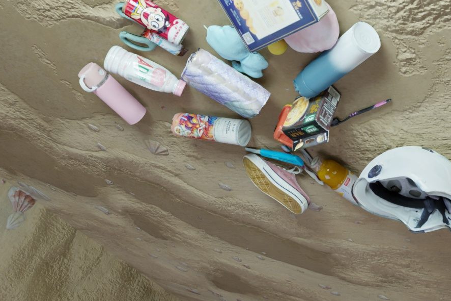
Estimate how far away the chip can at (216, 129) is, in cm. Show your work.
Opposite edges: (172, 121), (251, 134)
Physical size parallel to the image plane ≈ 21.6 cm
Size in pixels = √((251 - 172)² + (134 - 121)²) = 80 px
Focal length ≈ 470 px
Depth = focal length · physical size / size in pixels = 470 · 21.6 / 80 = 126.9 cm
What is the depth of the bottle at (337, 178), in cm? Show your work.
Opposite edges: (313, 158), (357, 205)
Physical size parallel to the image plane ≈ 17.1 cm
Size in pixels = √((357 - 313)² + (205 - 158)²) = 64 px
Depth = focal length · physical size / size in pixels = 470 · 17.1 / 64 = 125.6 cm
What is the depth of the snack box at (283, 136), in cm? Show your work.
Opposite edges: (285, 104), (298, 149)
Physical size parallel to the image plane ≈ 11.1 cm
Size in pixels = √((298 - 285)² + (149 - 104)²) = 47 px
Depth = focal length · physical size / size in pixels = 470 · 11.1 / 47 = 111.0 cm
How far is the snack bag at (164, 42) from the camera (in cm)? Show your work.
Opposite edges: (143, 31), (185, 53)
Physical size parallel to the image plane ≈ 10.6 cm
Size in pixels = √((185 - 143)² + (53 - 31)²) = 47 px
Depth = focal length · physical size / size in pixels = 470 · 10.6 / 47 = 106.0 cm
